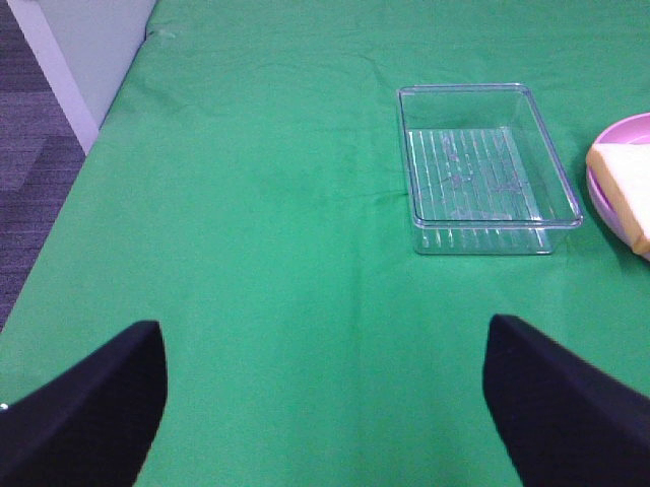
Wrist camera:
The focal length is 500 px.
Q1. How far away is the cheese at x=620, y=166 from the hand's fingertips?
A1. 16.2 in

